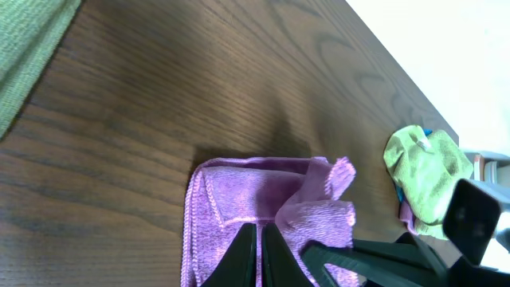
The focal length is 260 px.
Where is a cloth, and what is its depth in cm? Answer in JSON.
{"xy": [282, 190], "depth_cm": 22.5}
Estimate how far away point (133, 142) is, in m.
0.176
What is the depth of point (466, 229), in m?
0.156
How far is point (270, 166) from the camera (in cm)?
25.0
